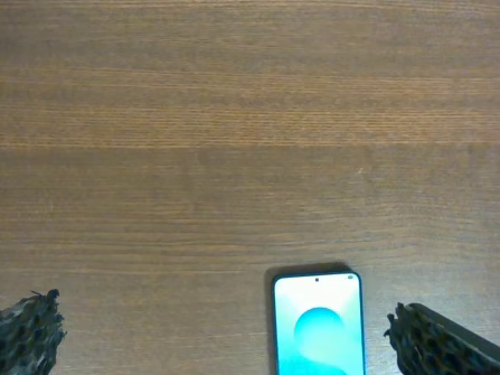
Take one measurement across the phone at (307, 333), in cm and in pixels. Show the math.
Actual size ≈ 7.4 cm
Edges: (276, 335), (363, 330)
Apparent size = sqrt((363 - 276)^2 + (335 - 330)^2) = 87 px
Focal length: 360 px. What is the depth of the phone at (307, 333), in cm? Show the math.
Distance from the camera = focal length * actual size / apparent size = 360 * 7.4 / 87 = 30.6 cm
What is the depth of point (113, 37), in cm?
30.0
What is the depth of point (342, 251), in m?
0.31
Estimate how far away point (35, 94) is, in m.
0.29
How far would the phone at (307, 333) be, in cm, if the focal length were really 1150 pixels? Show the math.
Distance from the camera = focal length * actual size / apparent size = 1150 * 7.4 / 87 = 97.8 cm
